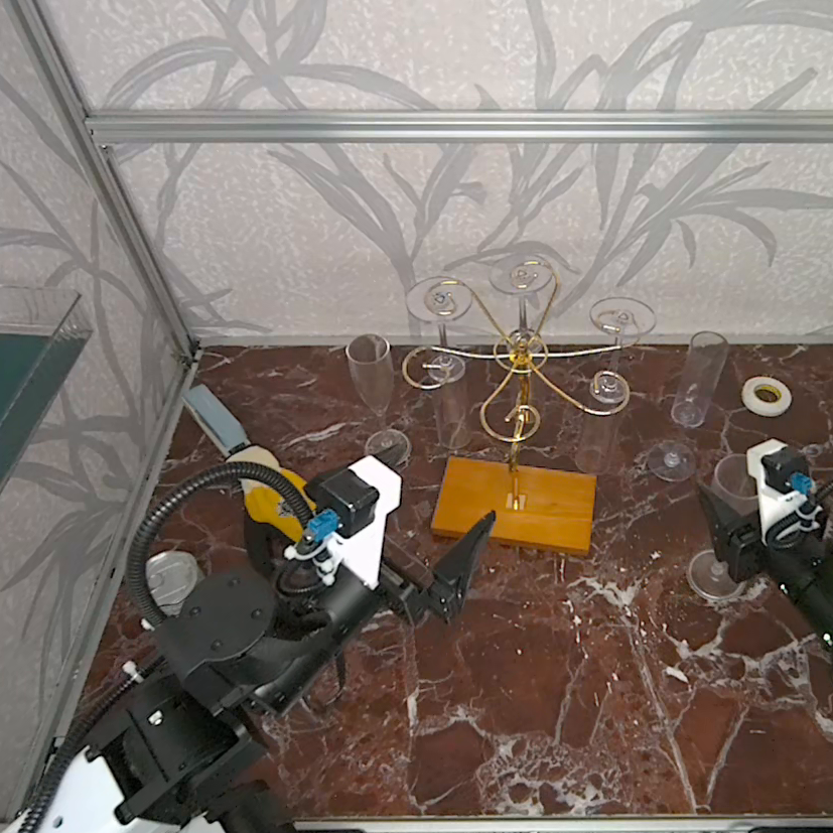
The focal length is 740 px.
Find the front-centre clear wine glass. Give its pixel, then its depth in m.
(705, 352), 0.915 m
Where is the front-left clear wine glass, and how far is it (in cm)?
(371, 356), 94.2 cm
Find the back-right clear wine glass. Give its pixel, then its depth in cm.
(622, 319), 80.2 cm
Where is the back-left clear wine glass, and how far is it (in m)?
(440, 301), 0.801 m
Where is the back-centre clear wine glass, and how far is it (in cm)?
(528, 278), 82.6 cm
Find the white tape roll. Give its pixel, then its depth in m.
(764, 396), 1.159 m
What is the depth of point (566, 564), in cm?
97.7
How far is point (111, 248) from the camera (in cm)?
107.2
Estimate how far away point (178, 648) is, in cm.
42.9
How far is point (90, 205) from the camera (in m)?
1.018
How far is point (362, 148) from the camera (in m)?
1.014
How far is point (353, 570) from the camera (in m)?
0.526
